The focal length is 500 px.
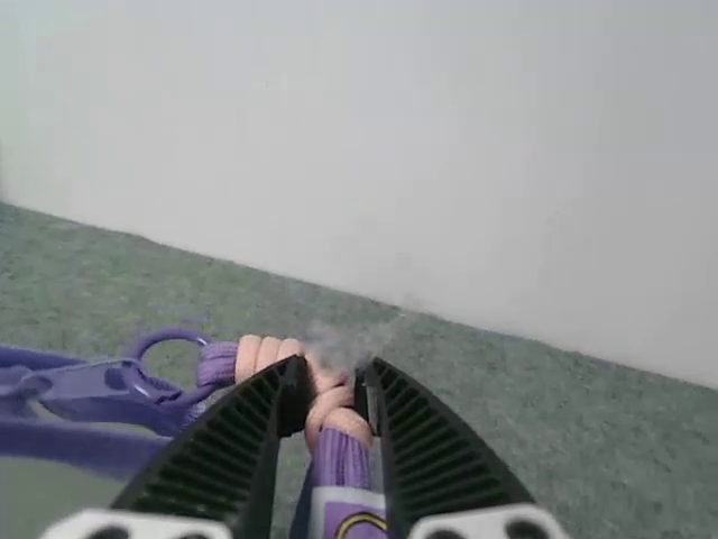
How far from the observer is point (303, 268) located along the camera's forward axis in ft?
1.692

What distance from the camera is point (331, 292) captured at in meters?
0.507

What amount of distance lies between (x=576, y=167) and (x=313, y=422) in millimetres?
364

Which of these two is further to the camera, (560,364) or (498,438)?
(560,364)

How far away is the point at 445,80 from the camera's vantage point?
1.270ft

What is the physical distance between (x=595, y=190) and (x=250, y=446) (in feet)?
1.301

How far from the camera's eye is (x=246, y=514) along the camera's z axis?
0.259 feet

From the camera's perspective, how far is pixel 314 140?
0.434 m

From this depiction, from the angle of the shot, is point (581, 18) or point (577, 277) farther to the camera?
point (577, 277)

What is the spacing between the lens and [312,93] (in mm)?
411

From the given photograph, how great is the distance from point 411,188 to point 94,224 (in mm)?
334

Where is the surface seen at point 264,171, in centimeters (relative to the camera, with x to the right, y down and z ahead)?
(-9.6, -9.0, 45.9)

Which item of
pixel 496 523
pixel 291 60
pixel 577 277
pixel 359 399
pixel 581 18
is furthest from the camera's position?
pixel 577 277

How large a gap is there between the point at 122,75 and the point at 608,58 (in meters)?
0.387

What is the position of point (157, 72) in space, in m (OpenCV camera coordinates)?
(-0.178, -0.166, 0.426)

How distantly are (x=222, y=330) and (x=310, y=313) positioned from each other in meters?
0.081

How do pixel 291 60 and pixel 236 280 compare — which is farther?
pixel 236 280

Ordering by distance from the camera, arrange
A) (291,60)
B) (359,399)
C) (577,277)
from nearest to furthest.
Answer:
(359,399) → (291,60) → (577,277)

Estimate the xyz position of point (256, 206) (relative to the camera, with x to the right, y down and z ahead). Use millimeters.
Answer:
(-108, -61, 482)

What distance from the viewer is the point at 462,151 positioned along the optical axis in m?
0.417

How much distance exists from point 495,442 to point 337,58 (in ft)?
1.051

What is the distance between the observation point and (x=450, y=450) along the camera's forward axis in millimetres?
93

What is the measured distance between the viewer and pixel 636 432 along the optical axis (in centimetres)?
42.4
